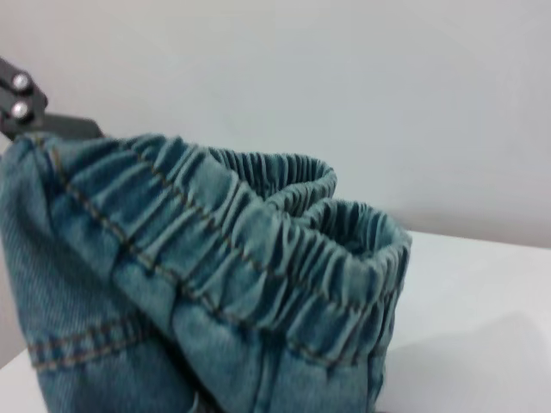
depth from camera for the spot at pixel (150, 43)
1. 330 mm
2. 625 mm
2
Distance between the spot at pixel (467, 243) and the spot at pixel (242, 123) please
1. 287 mm
2. 115 mm
3. 181 mm
1
I need to know: is the spot at pixel (467, 243) over 200 mm from the camera?
1. Yes
2. No
1
how far is it the spot at pixel (400, 103) to the spot at pixel (150, 43)
1. 659 mm
2. 1285 mm
3. 173 mm
4. 338 mm
4
